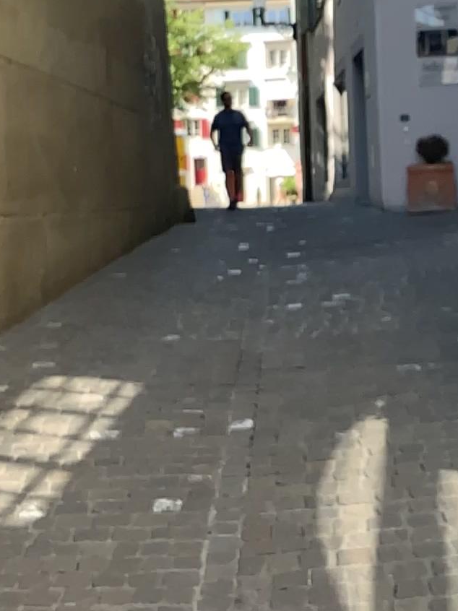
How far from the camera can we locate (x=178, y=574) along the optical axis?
3.28 meters

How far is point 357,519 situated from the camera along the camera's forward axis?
3.53 meters

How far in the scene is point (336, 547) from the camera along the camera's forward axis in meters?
3.36

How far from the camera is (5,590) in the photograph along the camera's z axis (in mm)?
3224

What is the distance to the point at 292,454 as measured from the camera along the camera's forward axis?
4.16 m

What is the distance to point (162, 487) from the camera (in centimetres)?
392
